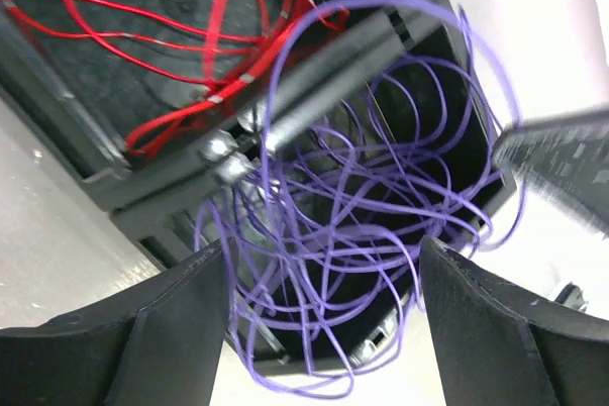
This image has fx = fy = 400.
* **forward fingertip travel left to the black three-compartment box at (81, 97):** 4 centimetres
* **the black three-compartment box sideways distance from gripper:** left by 9 centimetres
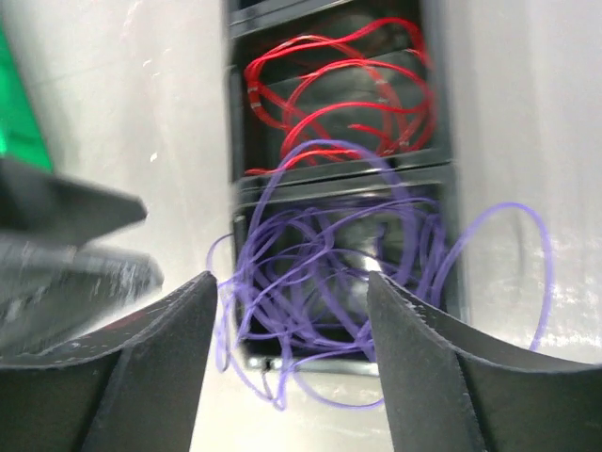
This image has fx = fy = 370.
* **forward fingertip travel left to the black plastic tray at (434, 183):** 7 centimetres
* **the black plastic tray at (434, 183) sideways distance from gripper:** right by 8 centimetres
